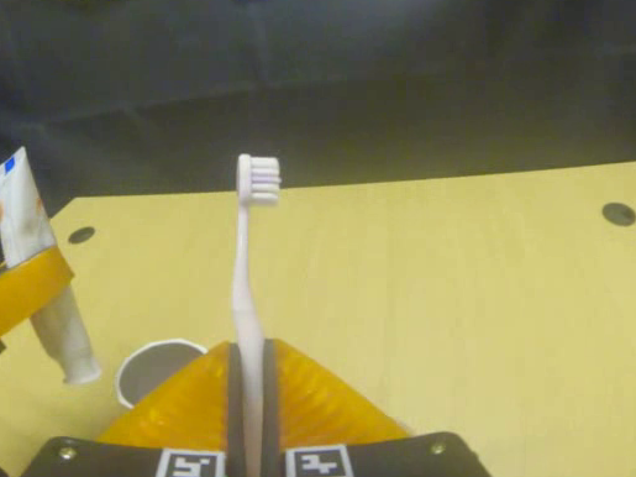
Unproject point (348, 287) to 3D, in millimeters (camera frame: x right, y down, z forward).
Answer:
(34, 60, 422)

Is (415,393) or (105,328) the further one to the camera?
(105,328)

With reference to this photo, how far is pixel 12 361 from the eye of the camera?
338mm

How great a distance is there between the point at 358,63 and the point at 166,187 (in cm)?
51.3

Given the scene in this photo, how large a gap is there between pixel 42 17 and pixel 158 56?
1.169 ft

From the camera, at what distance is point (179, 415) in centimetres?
9.5

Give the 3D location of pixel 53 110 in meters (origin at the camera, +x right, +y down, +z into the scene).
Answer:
(-0.623, -0.330, 0.743)

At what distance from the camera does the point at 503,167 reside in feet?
1.962

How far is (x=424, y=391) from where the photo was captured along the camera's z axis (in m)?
0.295

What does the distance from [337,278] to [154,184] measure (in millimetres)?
568

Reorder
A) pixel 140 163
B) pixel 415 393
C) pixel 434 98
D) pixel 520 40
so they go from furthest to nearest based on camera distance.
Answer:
1. pixel 140 163
2. pixel 434 98
3. pixel 520 40
4. pixel 415 393

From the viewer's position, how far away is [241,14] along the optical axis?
0.537 metres

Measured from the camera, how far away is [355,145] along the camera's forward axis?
0.643m

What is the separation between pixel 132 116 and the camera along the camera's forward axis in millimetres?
715

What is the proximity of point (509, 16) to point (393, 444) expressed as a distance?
58.7 cm

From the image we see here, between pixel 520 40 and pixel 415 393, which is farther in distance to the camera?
pixel 520 40

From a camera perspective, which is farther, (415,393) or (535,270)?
(535,270)

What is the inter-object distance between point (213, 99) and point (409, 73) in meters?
0.352

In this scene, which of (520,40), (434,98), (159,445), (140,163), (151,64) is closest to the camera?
(159,445)

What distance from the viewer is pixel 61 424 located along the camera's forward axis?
27.6cm

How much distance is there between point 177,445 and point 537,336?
1.098 feet

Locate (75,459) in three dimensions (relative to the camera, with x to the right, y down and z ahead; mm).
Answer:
(-48, 58, 62)

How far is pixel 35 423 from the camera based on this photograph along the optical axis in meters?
0.272
